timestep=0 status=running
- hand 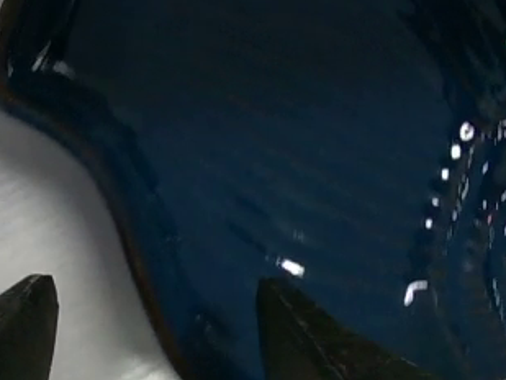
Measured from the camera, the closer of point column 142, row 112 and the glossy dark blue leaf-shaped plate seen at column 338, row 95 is point column 142, row 112.
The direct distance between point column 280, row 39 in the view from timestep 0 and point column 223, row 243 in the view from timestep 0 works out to 5.8 centimeters.
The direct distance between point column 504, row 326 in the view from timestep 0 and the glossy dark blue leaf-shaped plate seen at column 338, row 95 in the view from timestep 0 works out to 9.6 centimeters.
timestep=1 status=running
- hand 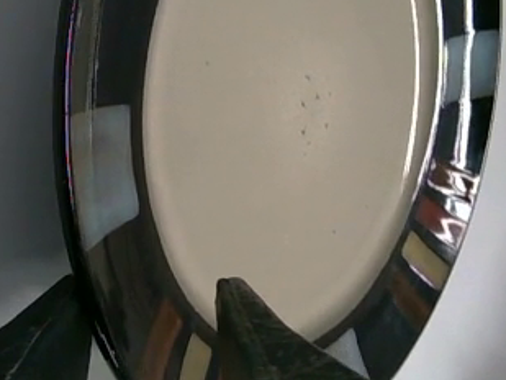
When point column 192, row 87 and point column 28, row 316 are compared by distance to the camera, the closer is point column 28, row 316.
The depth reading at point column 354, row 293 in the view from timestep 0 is 19.2 centimeters.
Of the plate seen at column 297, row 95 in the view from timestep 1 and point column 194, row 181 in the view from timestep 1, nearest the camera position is point column 194, row 181 in the view from timestep 1.
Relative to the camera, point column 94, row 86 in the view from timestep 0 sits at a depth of 15.6 centimeters.
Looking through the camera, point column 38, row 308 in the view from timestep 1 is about 11.5 centimeters away.
